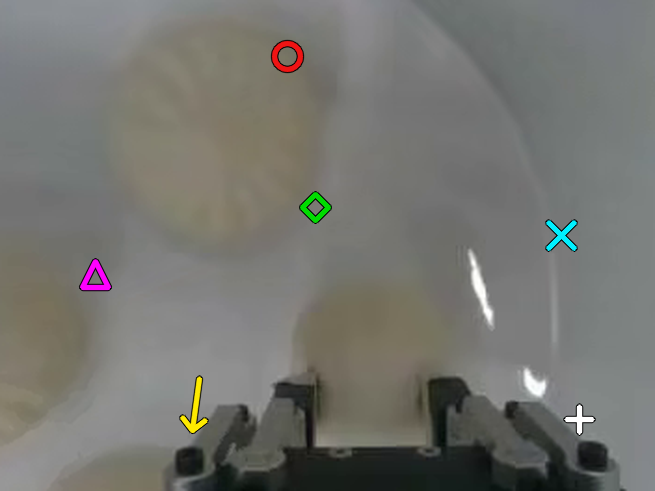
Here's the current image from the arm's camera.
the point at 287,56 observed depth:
9 inches
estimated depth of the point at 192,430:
10 inches
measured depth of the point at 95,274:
9 inches
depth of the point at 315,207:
10 inches
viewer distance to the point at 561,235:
11 inches
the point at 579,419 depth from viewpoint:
12 inches
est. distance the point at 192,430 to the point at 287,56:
6 inches
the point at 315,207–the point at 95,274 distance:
4 inches
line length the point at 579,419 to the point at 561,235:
4 inches
